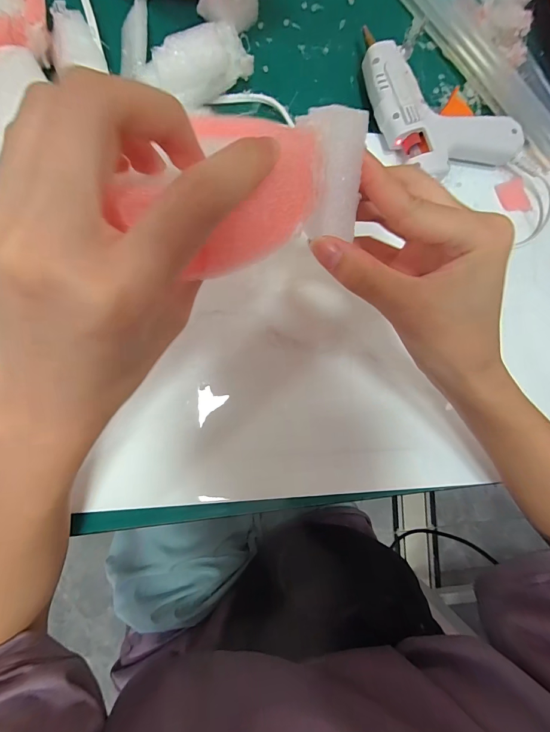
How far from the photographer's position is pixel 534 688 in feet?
0.664

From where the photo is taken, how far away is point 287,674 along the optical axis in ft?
0.807

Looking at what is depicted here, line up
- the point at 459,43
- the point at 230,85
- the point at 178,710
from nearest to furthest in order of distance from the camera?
the point at 178,710 < the point at 230,85 < the point at 459,43

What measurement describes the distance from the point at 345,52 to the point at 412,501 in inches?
43.24

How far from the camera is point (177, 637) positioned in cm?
35.2

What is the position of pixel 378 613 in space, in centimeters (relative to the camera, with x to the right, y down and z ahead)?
(9.3, 22.1, 29.9)

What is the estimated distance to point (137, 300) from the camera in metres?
0.088

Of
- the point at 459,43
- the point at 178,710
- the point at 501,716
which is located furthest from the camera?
the point at 459,43

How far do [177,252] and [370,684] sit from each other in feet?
0.974

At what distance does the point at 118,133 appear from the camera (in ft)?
0.268

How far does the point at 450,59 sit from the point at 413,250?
262 millimetres

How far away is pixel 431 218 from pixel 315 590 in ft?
1.117

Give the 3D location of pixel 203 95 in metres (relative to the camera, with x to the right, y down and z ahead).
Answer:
(-0.053, -0.202, 0.251)

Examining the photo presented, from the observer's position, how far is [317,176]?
132 millimetres

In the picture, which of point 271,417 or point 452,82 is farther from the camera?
point 452,82

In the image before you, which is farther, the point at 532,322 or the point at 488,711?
the point at 532,322

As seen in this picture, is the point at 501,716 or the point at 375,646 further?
the point at 375,646

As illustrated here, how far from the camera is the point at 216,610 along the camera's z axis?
35.8 cm

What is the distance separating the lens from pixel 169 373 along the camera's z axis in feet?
0.804

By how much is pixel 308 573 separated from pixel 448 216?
34.6cm

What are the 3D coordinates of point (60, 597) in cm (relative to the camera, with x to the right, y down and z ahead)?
(-58.4, 63.3, 91.5)

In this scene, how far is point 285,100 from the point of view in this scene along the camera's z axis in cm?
28.1

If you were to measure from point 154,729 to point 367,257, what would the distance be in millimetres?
319
